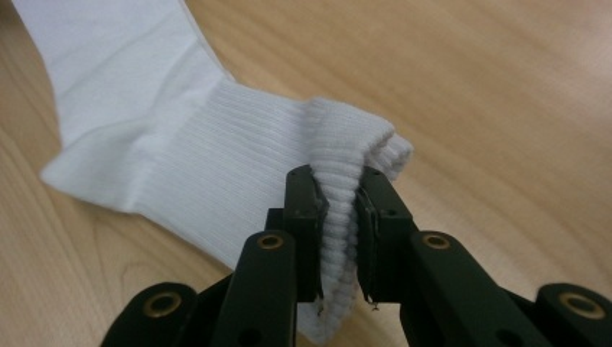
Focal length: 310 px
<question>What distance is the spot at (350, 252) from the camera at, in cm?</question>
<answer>Around 8.9 cm.</answer>
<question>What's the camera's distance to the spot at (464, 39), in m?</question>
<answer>0.164 m.</answer>
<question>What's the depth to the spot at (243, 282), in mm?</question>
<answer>Estimated at 57 mm.</answer>
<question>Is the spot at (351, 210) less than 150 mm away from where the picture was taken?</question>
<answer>yes</answer>
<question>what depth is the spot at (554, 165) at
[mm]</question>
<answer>Depth: 132 mm.</answer>
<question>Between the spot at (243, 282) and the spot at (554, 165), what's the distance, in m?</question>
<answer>approx 0.141 m</answer>
